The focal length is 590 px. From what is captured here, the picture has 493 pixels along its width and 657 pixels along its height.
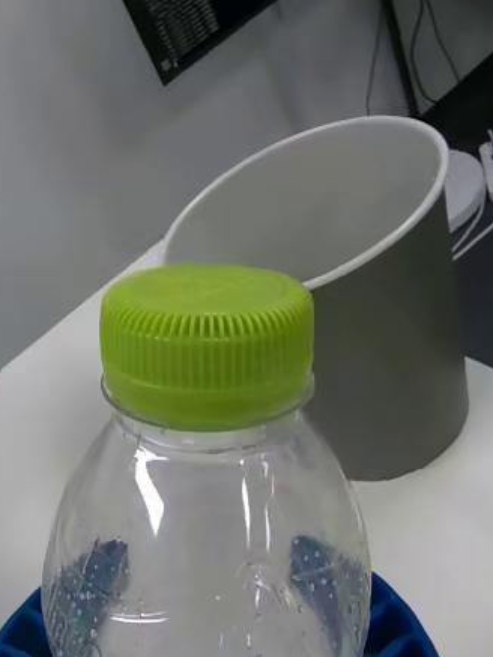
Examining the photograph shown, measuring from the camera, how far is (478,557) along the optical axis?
414 millimetres

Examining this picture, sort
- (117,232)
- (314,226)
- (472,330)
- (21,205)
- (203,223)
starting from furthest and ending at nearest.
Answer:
1. (117,232)
2. (21,205)
3. (472,330)
4. (314,226)
5. (203,223)

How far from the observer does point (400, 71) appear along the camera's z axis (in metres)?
2.303

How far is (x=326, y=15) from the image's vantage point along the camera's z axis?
2.050 m

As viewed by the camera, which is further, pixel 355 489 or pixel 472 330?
pixel 472 330

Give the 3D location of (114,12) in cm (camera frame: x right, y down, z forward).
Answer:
(-36.0, -86.0, 165.7)

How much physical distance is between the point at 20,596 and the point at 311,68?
1.962 m

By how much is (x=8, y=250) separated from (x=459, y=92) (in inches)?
74.62

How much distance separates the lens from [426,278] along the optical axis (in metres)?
0.377

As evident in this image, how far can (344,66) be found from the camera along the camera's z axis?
2.162 metres

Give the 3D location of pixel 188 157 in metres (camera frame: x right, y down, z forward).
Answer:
(-0.187, -0.544, 1.928)

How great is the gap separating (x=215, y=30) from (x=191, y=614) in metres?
1.595

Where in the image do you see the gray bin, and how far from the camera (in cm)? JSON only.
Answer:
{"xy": [384, 330], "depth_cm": 37.6}

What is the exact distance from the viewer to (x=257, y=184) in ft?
1.659

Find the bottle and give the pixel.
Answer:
(211, 523)

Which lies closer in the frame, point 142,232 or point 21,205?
point 21,205

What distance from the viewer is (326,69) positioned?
6.956 feet

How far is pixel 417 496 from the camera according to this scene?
46.7 centimetres

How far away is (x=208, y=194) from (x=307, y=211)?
9.1 cm
